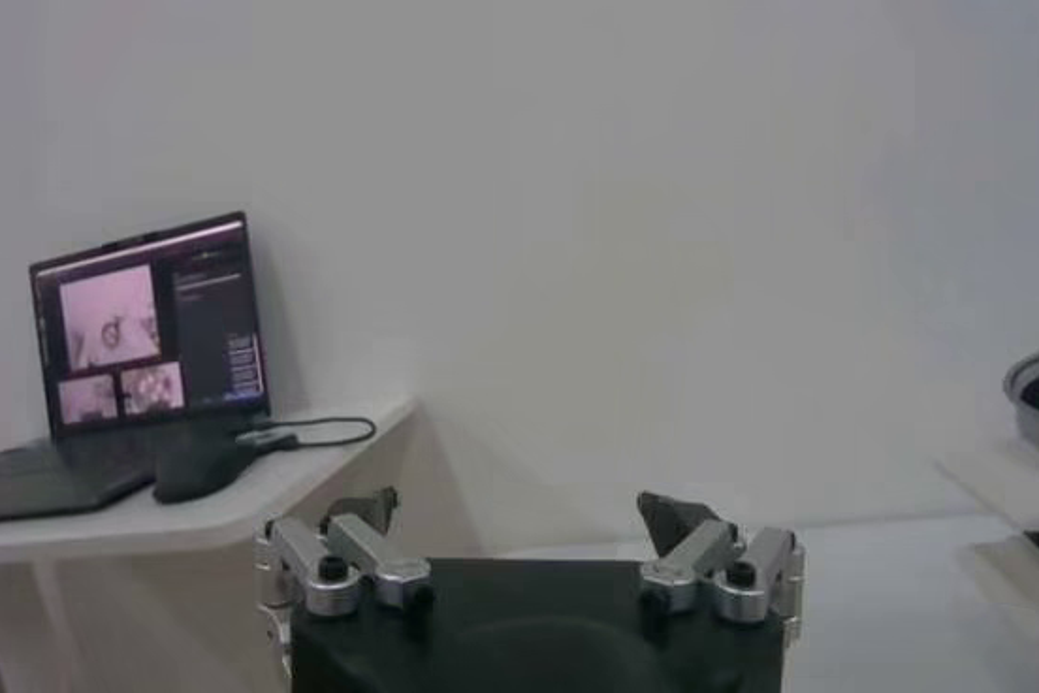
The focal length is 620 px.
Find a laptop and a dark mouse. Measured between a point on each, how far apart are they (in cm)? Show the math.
Laptop: at (143, 302), depth ≈ 80.7 cm
Dark mouse: at (198, 473), depth ≈ 51.0 cm
Gap in the image plane ≈ 27.1 cm
Depth gap = 80.7 - 51.0 = 29.7 cm
Straight-line distance = sqrt(gap in the image plane^2 + depth gap^2) = sqrt(27.1^2 + 29.7^2) = 40.2 cm
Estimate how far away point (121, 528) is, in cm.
46.8
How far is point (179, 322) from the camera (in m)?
0.791
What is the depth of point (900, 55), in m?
0.585
